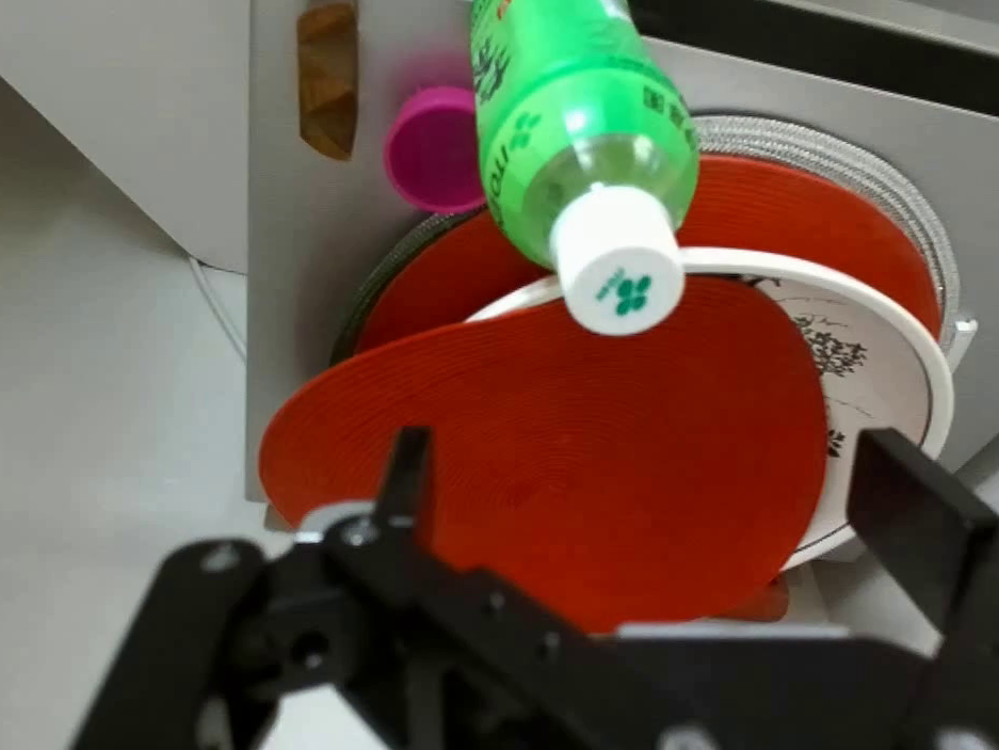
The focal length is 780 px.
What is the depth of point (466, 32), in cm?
34.8
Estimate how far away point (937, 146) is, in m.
0.401
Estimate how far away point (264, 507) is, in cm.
68.0
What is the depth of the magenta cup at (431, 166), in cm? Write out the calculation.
True span ≈ 5.7 cm
Opposite edges: (424, 89), (436, 212)
Span in pixels = √((436 − 424)² + (212 − 89)²) = 124 px
Depth = focal length × true span / span in pixels = 780 × 5.7 / 124 = 35.9 cm
